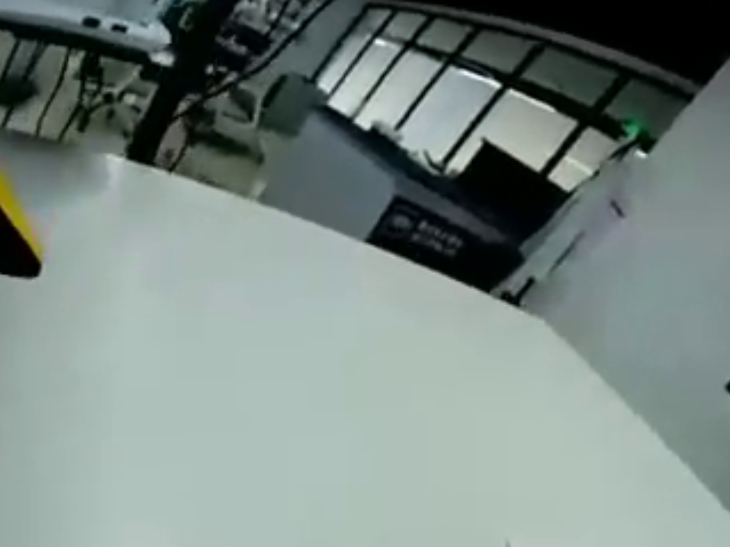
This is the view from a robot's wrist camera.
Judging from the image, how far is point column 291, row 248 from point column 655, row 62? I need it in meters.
3.642 meters
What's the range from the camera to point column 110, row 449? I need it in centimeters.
17.2 centimeters
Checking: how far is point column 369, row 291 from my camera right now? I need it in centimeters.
50.6 centimeters
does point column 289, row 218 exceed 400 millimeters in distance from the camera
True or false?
True
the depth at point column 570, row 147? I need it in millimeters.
3479 millimeters
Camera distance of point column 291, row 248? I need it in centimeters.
49.6 centimeters
